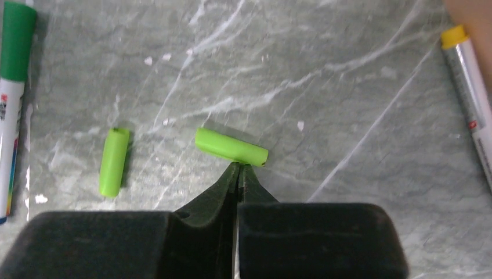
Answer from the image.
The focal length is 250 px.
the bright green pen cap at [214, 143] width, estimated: 1.2 centimetres.
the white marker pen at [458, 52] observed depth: 12.3 centimetres.
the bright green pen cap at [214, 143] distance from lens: 14.3 centimetres.
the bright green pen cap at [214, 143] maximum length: 4.2 centimetres.
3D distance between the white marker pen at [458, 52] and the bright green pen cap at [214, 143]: 13.3 centimetres.
